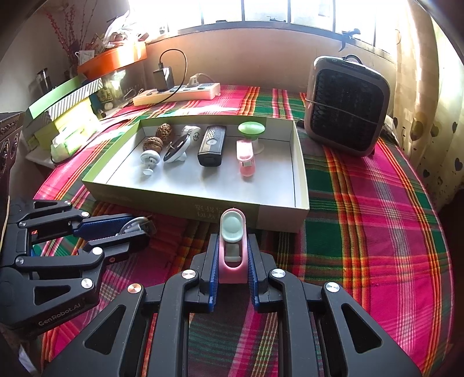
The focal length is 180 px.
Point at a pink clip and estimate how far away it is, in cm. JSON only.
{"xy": [232, 230], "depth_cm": 11.1}
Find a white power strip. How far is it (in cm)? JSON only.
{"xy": [205, 90], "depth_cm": 36.3}
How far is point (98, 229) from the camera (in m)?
0.11
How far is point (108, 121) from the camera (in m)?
0.38
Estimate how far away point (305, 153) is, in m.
0.22
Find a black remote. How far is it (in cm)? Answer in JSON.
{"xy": [210, 153], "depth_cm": 18.9}
